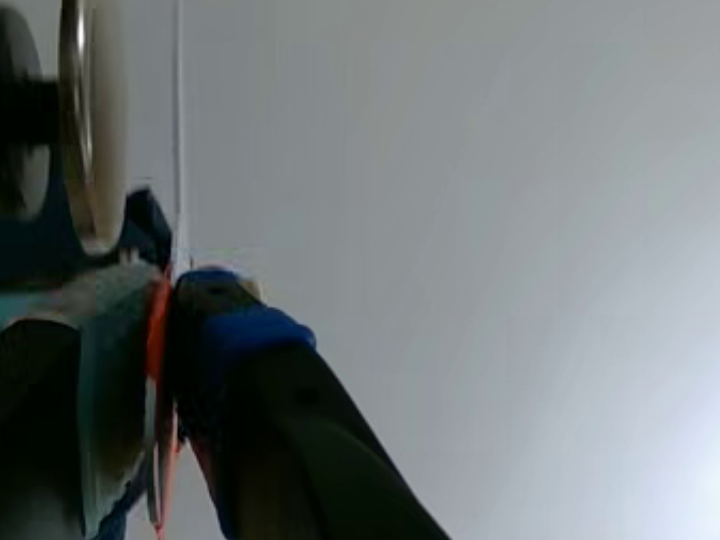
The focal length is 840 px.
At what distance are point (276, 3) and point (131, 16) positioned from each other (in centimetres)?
16.7

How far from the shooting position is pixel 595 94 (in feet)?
3.571

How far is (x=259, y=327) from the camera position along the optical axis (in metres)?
0.101

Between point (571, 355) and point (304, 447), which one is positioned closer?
point (304, 447)

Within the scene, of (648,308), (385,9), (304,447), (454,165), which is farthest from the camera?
(648,308)

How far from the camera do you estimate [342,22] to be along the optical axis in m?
0.982

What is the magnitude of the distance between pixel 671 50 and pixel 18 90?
106.9cm

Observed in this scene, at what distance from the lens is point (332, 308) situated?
1218 millimetres

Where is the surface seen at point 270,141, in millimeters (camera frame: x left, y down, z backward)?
(115, -161, -1049)

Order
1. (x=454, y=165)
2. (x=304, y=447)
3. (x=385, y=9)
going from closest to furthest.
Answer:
(x=304, y=447) < (x=385, y=9) < (x=454, y=165)

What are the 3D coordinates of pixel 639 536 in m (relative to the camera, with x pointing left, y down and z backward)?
(-0.533, 0.516, -1.684)

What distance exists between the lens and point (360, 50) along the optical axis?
1003 mm

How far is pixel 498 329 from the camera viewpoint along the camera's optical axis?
1289 millimetres

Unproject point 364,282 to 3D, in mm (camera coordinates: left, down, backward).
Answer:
(-3, 18, -1199)

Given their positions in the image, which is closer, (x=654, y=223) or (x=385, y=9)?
(x=385, y=9)

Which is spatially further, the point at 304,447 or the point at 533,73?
the point at 533,73

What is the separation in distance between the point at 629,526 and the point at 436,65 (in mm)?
1048

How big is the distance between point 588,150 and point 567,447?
57.9 cm

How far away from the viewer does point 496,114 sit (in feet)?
3.545

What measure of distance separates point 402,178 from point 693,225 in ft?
1.397

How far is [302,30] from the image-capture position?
0.979 metres

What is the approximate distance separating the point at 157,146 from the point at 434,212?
14.95 inches

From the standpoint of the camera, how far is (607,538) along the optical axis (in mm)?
1671
